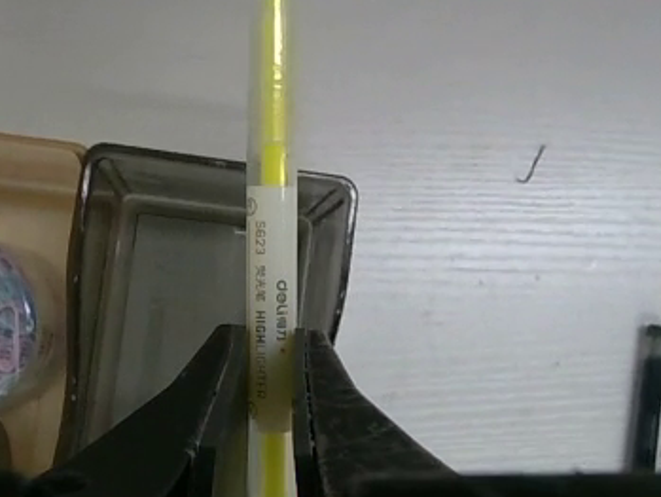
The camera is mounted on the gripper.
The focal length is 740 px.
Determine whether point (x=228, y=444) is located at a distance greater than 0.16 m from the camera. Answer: No.
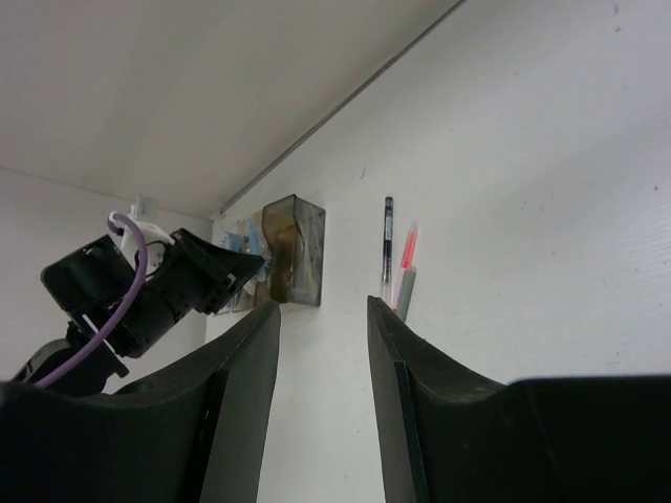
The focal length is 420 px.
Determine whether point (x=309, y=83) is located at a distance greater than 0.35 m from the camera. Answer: Yes.
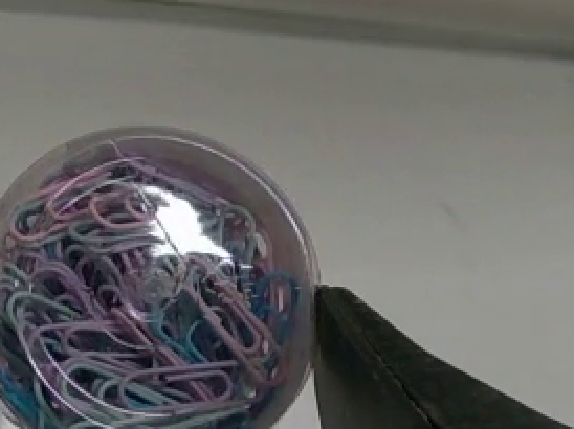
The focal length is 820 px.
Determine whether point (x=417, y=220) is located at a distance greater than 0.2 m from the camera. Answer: Yes.
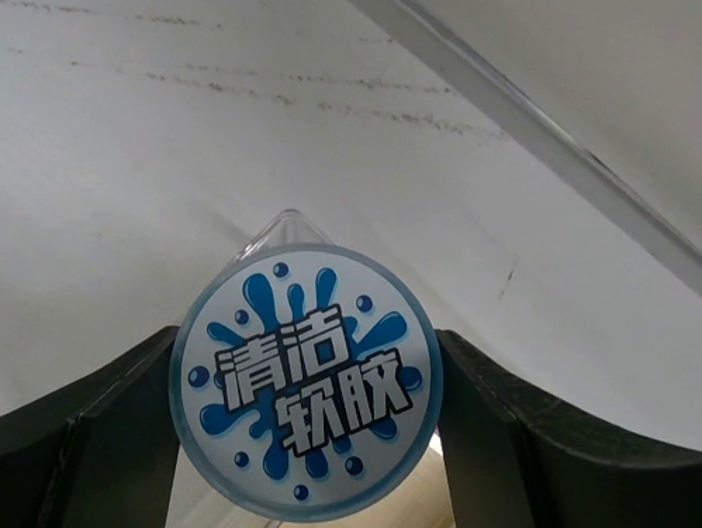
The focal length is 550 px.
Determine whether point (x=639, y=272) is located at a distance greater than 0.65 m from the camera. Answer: No.
